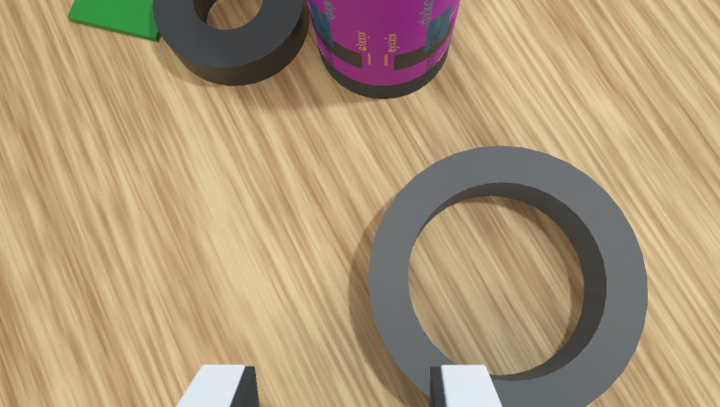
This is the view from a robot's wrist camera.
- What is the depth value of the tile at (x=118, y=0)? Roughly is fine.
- 26 cm
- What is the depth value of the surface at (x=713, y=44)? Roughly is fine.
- 25 cm
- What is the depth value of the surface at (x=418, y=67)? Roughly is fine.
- 23 cm
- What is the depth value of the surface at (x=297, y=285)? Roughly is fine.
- 23 cm
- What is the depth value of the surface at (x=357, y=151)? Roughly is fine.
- 25 cm
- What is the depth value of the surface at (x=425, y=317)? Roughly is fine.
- 23 cm
